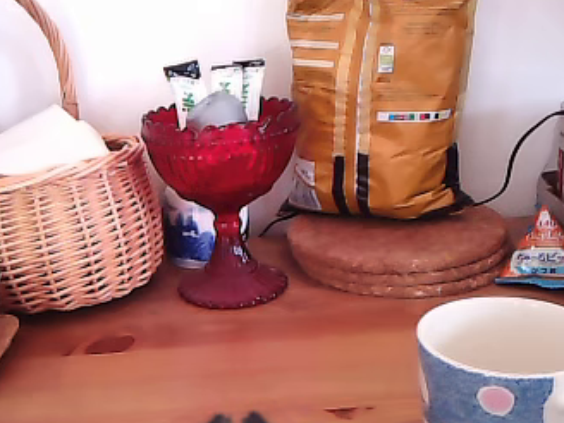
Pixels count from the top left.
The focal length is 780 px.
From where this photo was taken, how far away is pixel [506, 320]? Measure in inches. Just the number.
16.5
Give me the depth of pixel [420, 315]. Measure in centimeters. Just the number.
58.4
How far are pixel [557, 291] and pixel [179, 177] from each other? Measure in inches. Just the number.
11.8
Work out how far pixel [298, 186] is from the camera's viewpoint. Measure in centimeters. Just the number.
70.9
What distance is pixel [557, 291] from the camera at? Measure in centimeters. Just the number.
61.7
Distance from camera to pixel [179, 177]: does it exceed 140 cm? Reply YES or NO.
NO.
